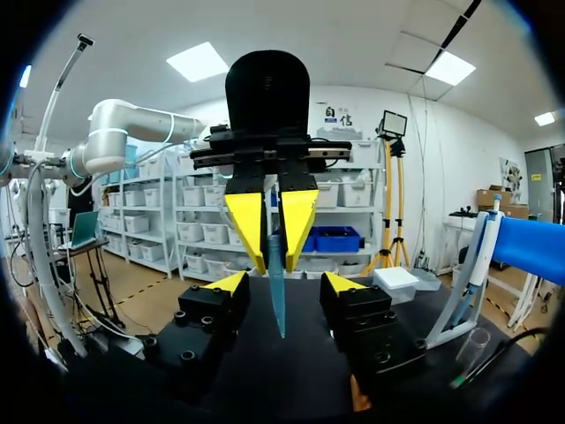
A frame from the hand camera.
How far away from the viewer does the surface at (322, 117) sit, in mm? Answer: I'd say 2210 mm.
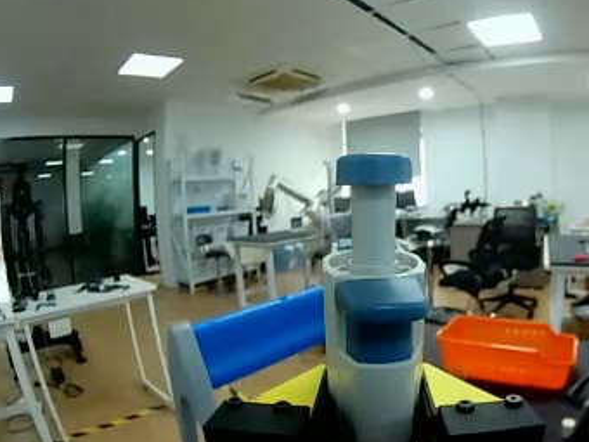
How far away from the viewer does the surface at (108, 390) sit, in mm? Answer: I'd say 2035 mm.
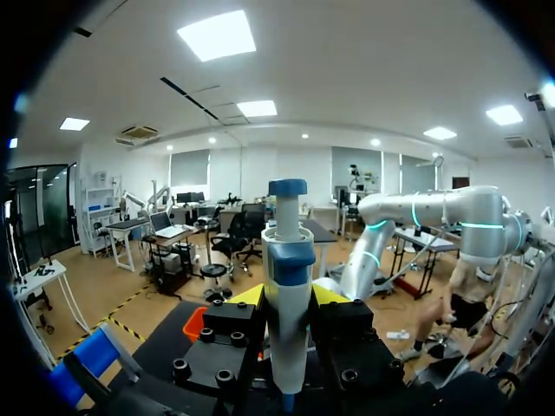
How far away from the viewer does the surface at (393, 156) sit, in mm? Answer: I'd say 4977 mm.
